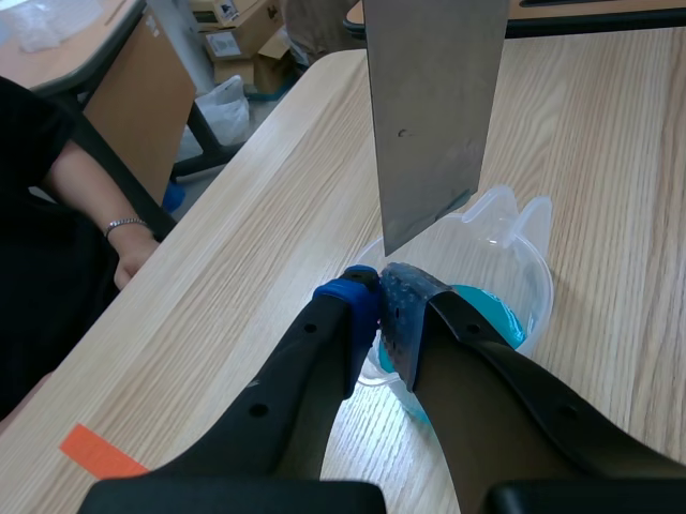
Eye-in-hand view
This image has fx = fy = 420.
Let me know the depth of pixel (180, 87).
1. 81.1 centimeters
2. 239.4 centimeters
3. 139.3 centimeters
3

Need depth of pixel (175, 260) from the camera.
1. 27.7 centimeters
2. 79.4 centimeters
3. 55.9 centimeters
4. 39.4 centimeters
4

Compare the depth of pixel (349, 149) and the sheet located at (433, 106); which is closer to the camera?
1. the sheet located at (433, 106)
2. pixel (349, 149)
1

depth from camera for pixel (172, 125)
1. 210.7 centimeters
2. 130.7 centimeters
2

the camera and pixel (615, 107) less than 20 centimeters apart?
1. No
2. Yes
1

